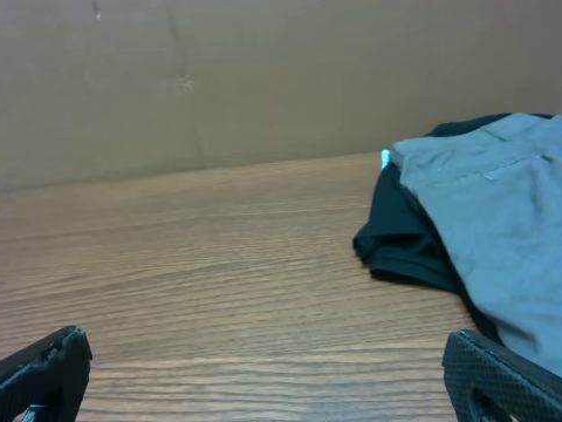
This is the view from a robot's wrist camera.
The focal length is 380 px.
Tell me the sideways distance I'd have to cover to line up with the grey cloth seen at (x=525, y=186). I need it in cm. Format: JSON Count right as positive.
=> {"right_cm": 26.8}
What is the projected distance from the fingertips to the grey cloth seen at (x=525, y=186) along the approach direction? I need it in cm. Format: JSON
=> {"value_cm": 29.8}
